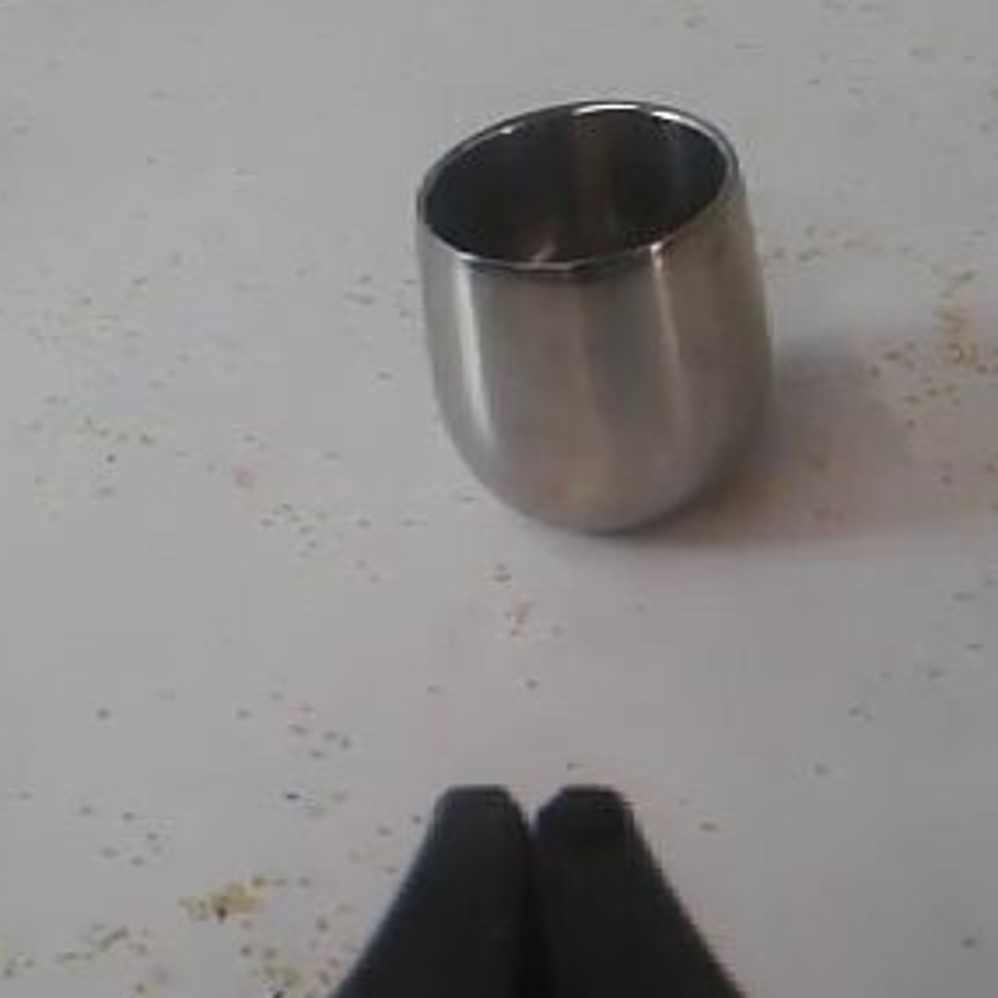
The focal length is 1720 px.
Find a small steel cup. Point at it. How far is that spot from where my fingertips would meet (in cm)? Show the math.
Where the fingertips would meet: pixel (529, 915), depth ~ 12.0 cm
Small steel cup: pixel (586, 425), depth ~ 34.4 cm
Ahead = object depth - fingertip depth = 34.4 - 12.0 = 22.4 cm
Right of the fingertips ~ 1.4 cm
Down from the fingertips ~ -3.8 cm
Straight-line distance = sqrt(ahead**2 + right**2 + down**2) = sqrt(22.4**2 + 1.4**2 + (-3.8)**2) = 22.8 cm
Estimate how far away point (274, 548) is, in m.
0.389
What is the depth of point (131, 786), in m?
0.336
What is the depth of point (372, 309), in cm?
46.3
